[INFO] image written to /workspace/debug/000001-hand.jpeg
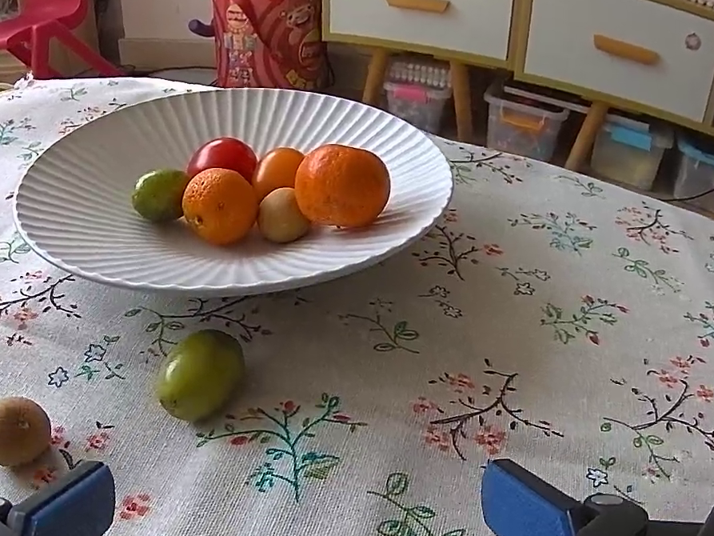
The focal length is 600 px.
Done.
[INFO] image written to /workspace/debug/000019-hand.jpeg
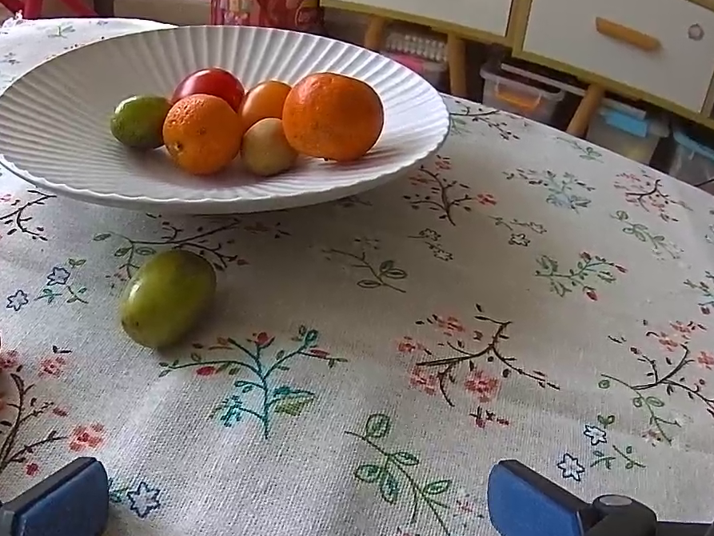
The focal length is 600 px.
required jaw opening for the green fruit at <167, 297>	3.5 cm
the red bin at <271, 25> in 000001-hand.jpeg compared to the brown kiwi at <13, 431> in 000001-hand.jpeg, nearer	the brown kiwi
